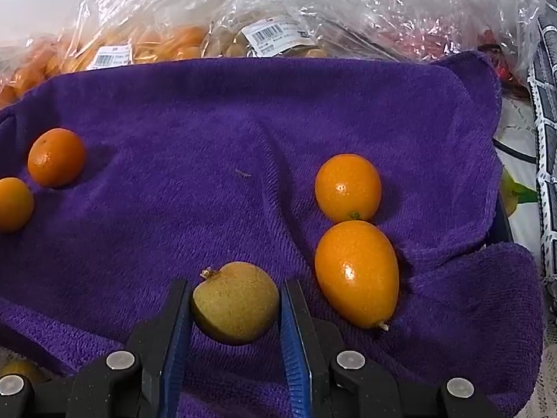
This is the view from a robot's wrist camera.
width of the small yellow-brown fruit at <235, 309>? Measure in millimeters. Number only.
27
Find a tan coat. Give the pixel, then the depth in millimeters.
not found
